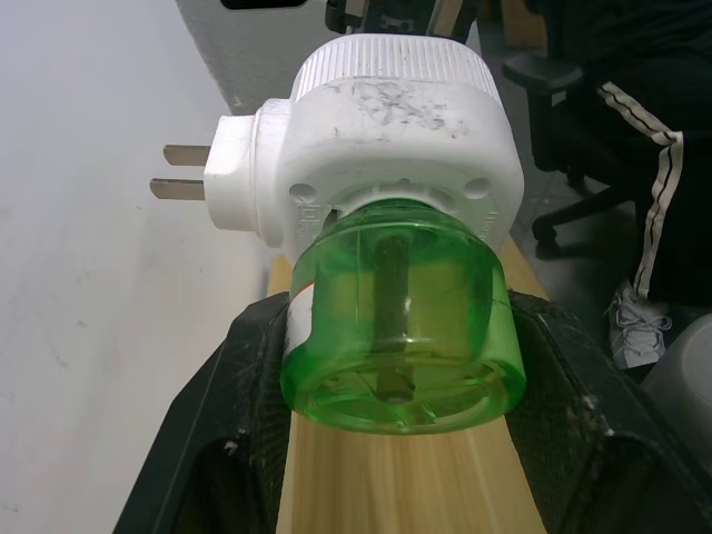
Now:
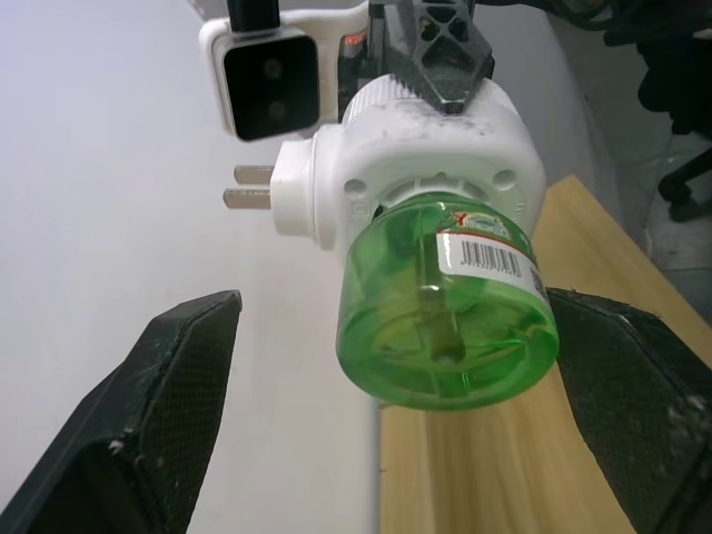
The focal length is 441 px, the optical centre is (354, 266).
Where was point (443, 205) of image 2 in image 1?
moved
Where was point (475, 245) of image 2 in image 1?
moved
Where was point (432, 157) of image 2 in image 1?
moved
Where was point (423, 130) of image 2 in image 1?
moved
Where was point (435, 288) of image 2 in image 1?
moved
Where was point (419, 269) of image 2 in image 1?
moved
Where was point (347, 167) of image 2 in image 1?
moved
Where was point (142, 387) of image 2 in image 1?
on the gripper
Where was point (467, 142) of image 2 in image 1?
moved
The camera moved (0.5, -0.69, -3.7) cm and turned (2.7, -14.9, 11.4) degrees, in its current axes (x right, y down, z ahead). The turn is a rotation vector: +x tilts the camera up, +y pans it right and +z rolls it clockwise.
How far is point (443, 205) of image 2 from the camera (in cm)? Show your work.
Match in image 1: it moved, so can't triangulate
Estimated depth ≈ 9.1 cm
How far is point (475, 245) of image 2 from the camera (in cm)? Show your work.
Match in image 1: it moved, so can't triangulate
Estimated depth ≈ 8.4 cm
